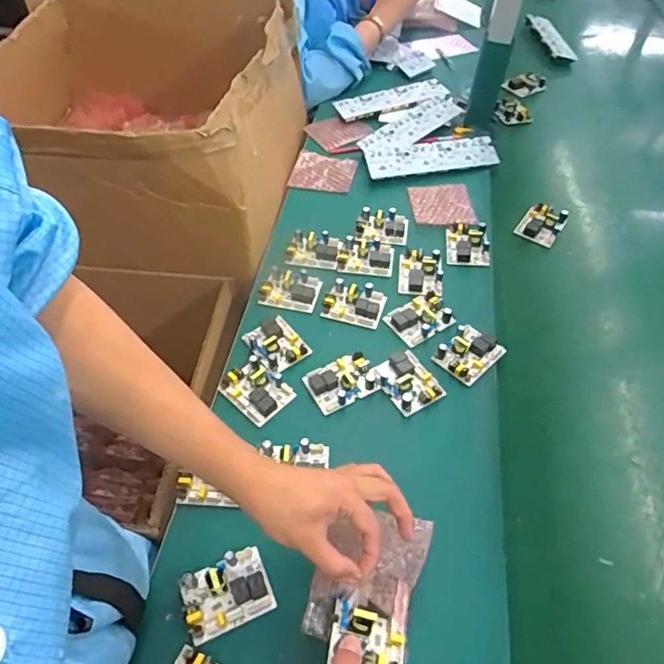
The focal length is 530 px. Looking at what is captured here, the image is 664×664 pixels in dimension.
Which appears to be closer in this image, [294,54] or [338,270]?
[338,270]

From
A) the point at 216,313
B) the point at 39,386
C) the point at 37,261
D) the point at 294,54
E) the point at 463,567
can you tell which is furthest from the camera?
the point at 294,54

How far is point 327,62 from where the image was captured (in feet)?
3.796

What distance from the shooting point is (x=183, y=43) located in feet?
3.610

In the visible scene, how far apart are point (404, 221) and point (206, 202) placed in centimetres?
32.2

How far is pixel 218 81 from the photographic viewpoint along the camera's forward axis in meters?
1.125

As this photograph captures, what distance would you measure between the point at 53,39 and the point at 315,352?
85.7 cm

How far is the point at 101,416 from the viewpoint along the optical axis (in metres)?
0.389

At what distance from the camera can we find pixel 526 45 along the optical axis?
1.449 meters

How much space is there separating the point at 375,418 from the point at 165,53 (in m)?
0.932

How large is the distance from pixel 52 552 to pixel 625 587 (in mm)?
533

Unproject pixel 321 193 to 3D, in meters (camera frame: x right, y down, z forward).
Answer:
(-0.018, -0.245, 0.939)

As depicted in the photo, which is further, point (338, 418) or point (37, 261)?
point (338, 418)

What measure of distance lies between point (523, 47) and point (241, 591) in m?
1.531

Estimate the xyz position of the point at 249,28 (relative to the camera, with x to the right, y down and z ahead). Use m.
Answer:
(-0.161, -0.592, 1.031)

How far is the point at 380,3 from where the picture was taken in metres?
1.191

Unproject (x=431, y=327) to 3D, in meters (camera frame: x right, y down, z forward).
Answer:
(0.134, -0.007, 0.711)

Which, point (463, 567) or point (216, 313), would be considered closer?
point (463, 567)

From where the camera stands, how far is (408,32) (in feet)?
4.568

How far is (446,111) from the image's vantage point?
106.9 cm

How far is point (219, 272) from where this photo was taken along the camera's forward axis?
797 millimetres

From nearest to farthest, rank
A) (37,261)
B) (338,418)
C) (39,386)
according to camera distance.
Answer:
(39,386) < (37,261) < (338,418)

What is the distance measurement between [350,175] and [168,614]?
75.1 centimetres
